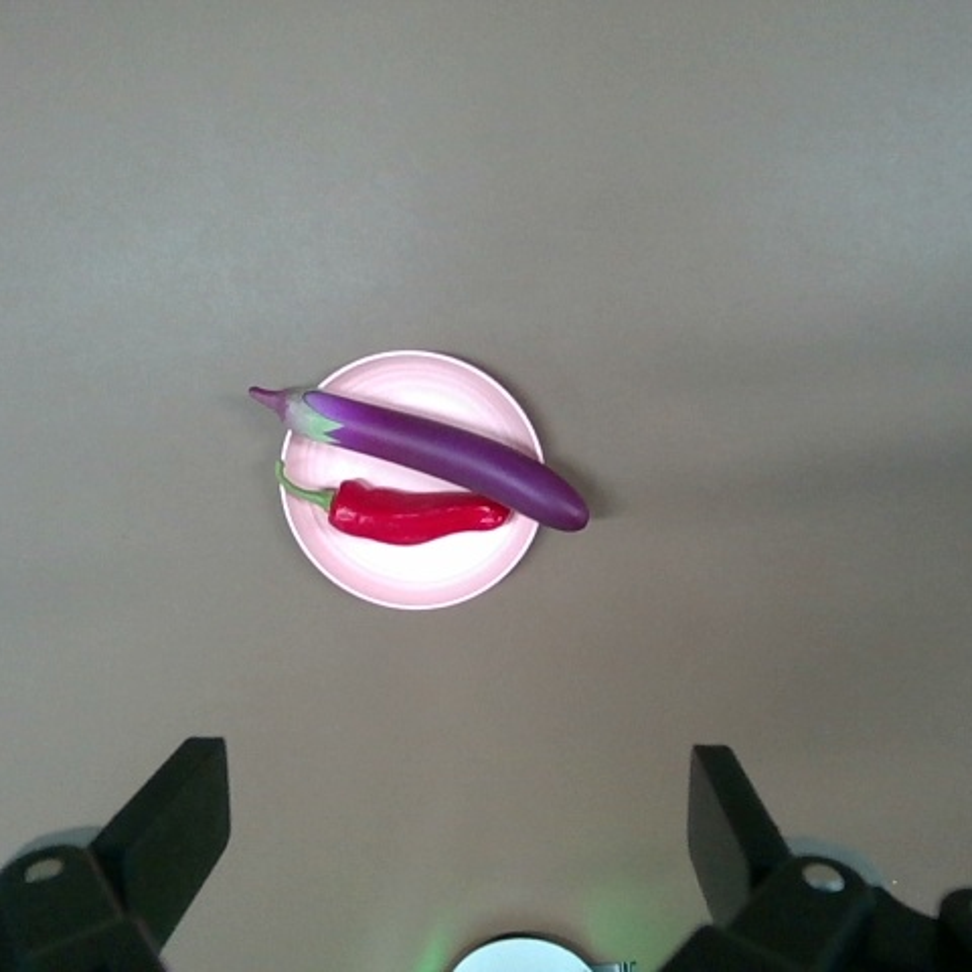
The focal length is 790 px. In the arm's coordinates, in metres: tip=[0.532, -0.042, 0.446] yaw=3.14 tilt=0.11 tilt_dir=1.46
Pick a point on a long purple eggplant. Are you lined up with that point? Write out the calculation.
Long purple eggplant: pixel (487, 466)
Spot straight below the gripper: (500, 472)
Gap right in the image ≈ -0.009 m
Gap up in the image ≈ 0.004 m
Image right, in the arm's axes = (cos(yaw), sin(yaw)) = (cos(3.14), sin(3.14)) = (-1.000, 0.002)
Image up, in the arm's axes = (-sin(yaw), cos(yaw)) = (-0.002, -1.000)
Move = gap right × image right + gap up × image up = -0.009 × (-1.000, 0.002) + 0.004 × (-0.002, -1.000) = (0.009, -0.004) m
Goal = tip + move = (0.532, -0.042) + (0.009, -0.004) = (0.541, -0.046) m
Distance to move = √(0.009² + (-0.004)²) = 0.010 m
Lined up (within 0.02 m)? 0.010 < 0.02, so yes
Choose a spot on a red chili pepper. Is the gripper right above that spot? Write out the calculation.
Red chili pepper: pixel (365, 511)
Spot straight below the gripper: (500, 472)
Gap right in the image ≈ -0.100 m
Gap up in the image ≈ -0.031 m
Image right, in the arm's axes = (cos(yaw), sin(yaw)) = (cos(3.14), sin(3.14)) = (-1.000, 0.002)
Image up, in the arm's axes = (-sin(yaw), cos(yaw)) = (-0.002, -1.000)
Move = gap right × image right + gap up × image up = -0.100 × (-1.000, 0.002) + (-0.031) × (-0.002, -1.000) = (0.100, 0.031) m
Goal = tip + move = (0.532, -0.042) + (0.100, 0.031) = (0.632, -0.011) m
Distance to move = √(0.100² + 0.031²) = 0.105 m
Lined up (within 0.02 m)? 0.105 ≥ 0.02, so no
